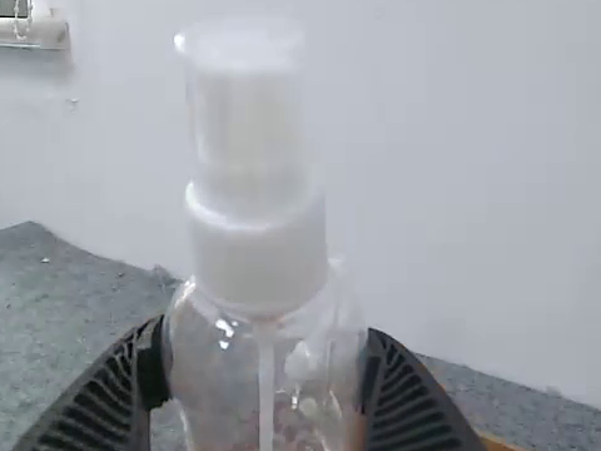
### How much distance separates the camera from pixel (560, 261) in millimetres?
Around 468 mm

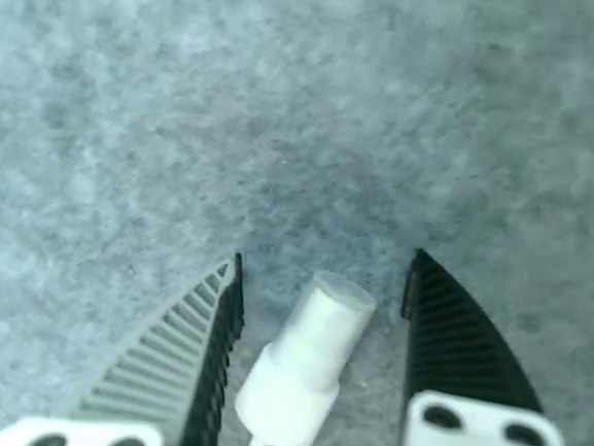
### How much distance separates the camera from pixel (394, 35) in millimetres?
Around 115 mm

